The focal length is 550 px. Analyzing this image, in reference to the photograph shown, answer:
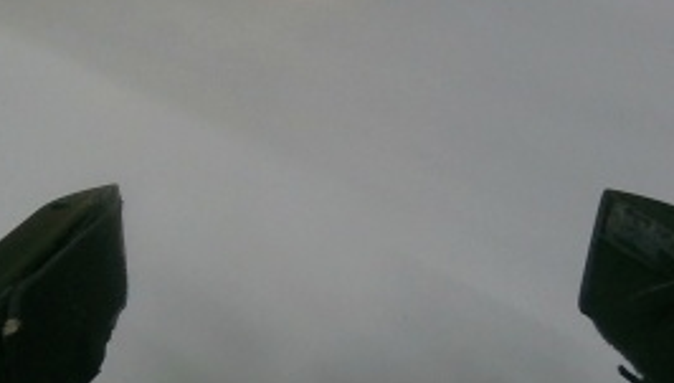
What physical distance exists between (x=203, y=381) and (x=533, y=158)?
149 mm

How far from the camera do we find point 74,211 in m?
0.078

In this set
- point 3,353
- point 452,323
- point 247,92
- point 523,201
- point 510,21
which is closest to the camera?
point 3,353

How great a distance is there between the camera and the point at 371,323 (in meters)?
0.171

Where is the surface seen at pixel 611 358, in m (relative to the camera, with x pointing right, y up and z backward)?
(0.081, -0.050, -0.169)

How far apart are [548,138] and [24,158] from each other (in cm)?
20.9

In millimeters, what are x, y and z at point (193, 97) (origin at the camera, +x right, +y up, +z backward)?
(-62, 41, -235)

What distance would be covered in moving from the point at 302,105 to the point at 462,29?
0.100m

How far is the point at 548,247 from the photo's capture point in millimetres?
194

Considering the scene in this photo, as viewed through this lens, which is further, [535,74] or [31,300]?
[535,74]

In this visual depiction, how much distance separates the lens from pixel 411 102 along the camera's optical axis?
0.240 meters

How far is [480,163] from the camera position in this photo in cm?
21.9

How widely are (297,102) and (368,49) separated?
0.171 ft

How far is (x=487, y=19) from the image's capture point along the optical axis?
0.942 feet

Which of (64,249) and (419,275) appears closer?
(64,249)

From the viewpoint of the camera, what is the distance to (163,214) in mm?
193

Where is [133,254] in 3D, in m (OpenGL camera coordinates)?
(-0.069, -0.021, -0.181)

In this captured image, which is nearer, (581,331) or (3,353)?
(3,353)

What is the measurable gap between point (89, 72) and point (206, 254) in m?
0.118

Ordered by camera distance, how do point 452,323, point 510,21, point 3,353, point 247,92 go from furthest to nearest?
point 510,21 > point 247,92 > point 452,323 > point 3,353

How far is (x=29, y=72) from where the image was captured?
0.790 feet

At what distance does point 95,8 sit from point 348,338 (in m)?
0.220

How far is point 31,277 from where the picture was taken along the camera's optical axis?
0.064 metres
